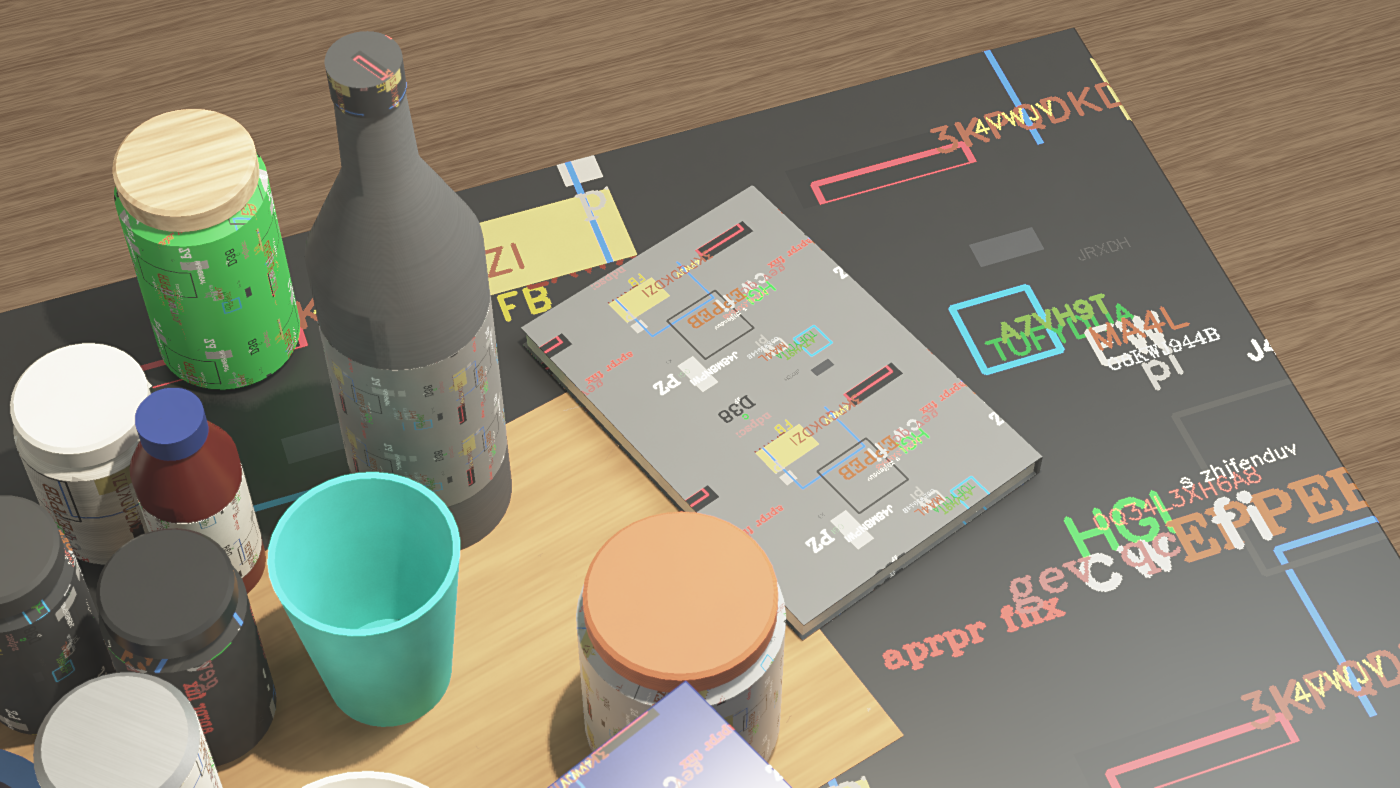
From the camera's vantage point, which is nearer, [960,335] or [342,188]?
[342,188]

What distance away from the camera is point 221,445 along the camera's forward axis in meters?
1.076

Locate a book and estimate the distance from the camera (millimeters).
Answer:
(781, 404), 1189 millimeters

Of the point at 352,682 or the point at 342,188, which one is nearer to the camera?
the point at 342,188

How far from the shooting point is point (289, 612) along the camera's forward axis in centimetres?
102.2

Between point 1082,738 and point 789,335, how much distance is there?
254 millimetres

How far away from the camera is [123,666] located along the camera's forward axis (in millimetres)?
1021

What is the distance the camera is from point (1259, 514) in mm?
1170

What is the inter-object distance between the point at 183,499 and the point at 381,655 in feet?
0.389

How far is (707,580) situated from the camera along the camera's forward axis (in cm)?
101.4

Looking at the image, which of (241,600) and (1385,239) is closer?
(241,600)

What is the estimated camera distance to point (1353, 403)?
6.814 ft

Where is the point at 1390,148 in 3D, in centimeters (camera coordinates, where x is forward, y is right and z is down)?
(224.6, 64.1, -22.8)

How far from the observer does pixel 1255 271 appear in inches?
85.10

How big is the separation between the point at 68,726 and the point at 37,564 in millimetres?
83

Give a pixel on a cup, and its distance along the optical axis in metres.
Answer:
(369, 581), 1.109 metres

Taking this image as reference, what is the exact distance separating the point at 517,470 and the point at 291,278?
0.172 meters

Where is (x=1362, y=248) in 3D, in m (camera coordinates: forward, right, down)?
(2.177, 0.596, -0.131)

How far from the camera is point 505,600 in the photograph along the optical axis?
114.2cm
